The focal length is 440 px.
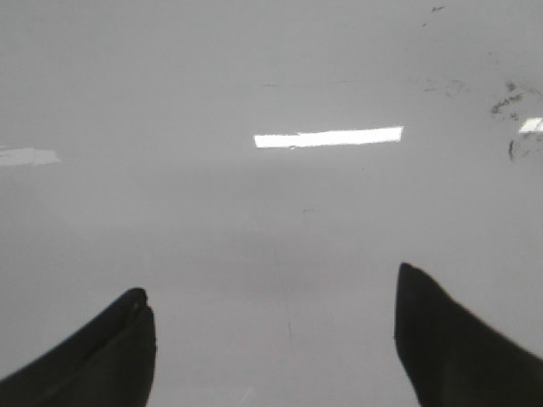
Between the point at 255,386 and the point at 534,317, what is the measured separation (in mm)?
223

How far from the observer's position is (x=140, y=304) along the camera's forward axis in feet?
0.339

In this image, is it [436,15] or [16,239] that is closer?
[436,15]

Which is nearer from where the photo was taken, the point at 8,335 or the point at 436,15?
the point at 436,15

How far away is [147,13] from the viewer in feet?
1.137

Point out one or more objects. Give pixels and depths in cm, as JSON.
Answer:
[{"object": "bare board", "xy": [271, 215], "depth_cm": 34.9}]

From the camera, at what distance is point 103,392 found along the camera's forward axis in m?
0.085

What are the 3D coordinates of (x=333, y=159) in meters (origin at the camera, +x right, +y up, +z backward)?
(0.048, 0.035, -0.342)

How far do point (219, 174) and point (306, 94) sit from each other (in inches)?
3.67

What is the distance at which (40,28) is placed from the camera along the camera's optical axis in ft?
1.158

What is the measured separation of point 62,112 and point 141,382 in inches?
12.26

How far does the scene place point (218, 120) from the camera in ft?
1.138

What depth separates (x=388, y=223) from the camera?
0.343m

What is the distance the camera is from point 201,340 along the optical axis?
1.178 ft

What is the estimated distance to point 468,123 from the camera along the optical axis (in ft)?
1.100

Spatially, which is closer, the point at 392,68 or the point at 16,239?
the point at 392,68

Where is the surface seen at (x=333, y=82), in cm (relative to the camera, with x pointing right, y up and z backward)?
(4.8, 9.4, -33.9)
